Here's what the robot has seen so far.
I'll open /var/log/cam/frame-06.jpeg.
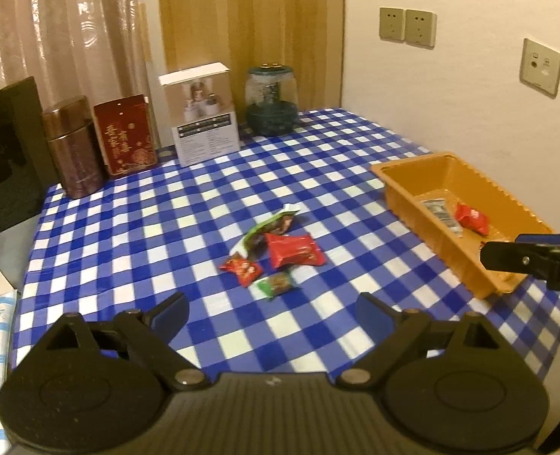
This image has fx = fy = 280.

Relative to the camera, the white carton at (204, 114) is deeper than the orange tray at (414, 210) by 14.8 cm.
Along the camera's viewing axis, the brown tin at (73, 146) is 41.5 cm out.
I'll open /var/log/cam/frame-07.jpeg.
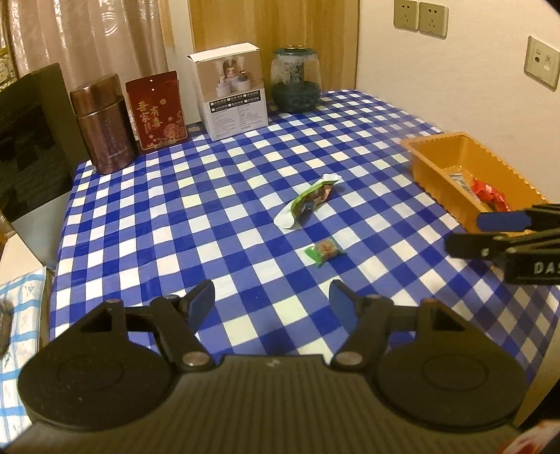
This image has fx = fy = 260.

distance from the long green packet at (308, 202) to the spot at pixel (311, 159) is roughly 14.4 cm
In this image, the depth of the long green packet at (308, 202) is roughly 34.1 cm.
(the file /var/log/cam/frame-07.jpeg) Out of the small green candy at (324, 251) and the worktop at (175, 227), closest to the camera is the small green candy.
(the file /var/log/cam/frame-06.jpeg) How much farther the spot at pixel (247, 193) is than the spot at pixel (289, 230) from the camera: 7.4 cm.
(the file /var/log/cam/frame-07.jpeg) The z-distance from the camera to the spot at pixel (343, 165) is 43.6 cm.
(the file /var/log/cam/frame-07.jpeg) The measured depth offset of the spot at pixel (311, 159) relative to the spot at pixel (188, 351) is 39.1 cm.
